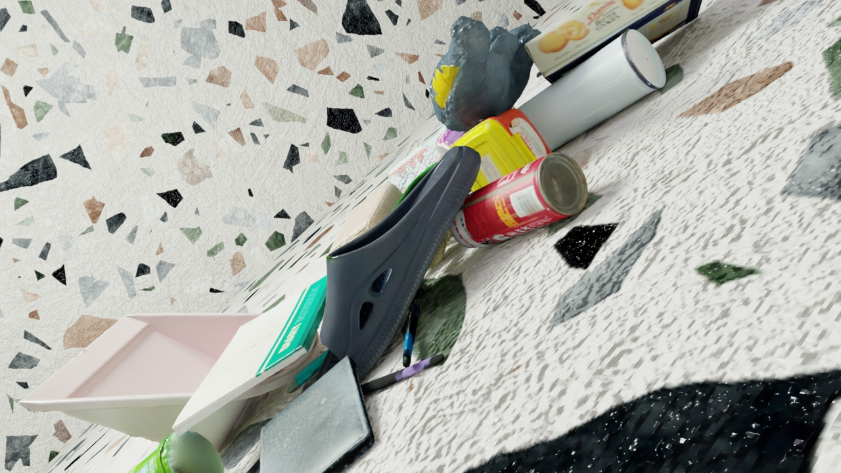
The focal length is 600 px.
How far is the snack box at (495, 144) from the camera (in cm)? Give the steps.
Edge pixels: (471, 190), (550, 150)
Physical size ≈ 9.3 cm
Apparent size = √((550 − 471)² + (190 − 150)²) = 89 px
Distance = focal length × physical size / apparent size = 600 × 9.3 / 89 = 62.7 cm
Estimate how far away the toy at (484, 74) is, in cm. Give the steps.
Edge pixels: (496, 26), (463, 131)
Physical size ≈ 12.8 cm
Apparent size = √((496 − 463)² + (131 − 26)²) = 110 px
Distance = focal length × physical size / apparent size = 600 × 12.8 / 110 = 69.8 cm
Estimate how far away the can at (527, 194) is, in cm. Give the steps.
Edge pixels: (452, 234), (583, 174)
Physical size ≈ 12.8 cm
Apparent size = √((583 − 452)² + (234 − 174)²) = 144 px
Distance = focal length × physical size / apparent size = 600 × 12.8 / 144 = 53.3 cm
